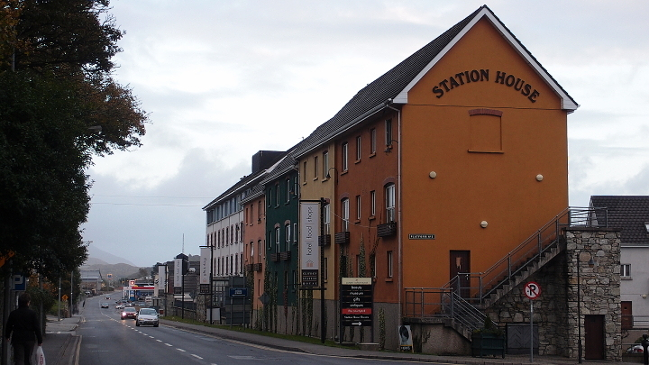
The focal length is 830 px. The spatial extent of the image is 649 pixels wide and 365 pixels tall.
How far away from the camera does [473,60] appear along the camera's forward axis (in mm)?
33969

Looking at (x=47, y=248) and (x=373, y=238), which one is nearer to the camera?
(x=47, y=248)

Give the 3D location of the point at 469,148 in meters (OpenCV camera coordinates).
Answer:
(5.86, -1.39, 33.66)

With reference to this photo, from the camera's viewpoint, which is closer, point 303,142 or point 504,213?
point 504,213

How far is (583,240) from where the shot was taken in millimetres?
31688

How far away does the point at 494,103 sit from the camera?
34.0 meters

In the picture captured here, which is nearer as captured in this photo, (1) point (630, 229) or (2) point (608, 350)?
(2) point (608, 350)

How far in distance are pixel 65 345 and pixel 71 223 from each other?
1709cm

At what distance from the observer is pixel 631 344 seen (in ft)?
149

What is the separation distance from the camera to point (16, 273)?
69.2 ft

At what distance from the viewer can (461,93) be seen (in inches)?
1330

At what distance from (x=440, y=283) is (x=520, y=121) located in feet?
24.7

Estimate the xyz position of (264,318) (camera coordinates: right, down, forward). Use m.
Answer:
(-4.15, 9.42, 57.50)

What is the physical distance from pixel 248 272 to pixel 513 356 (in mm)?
37098

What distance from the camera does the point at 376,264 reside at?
36.0 meters

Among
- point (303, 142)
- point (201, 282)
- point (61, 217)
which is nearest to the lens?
point (61, 217)

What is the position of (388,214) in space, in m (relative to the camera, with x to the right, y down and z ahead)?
(2.71, 1.32, 34.91)

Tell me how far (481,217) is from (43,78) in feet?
61.2

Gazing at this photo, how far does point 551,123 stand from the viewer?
34688mm

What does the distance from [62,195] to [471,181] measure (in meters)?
19.4

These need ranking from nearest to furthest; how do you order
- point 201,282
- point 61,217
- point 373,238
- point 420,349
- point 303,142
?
point 61,217 < point 420,349 < point 373,238 < point 303,142 < point 201,282

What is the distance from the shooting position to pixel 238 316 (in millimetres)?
62969

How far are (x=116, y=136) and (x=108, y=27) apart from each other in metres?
7.22
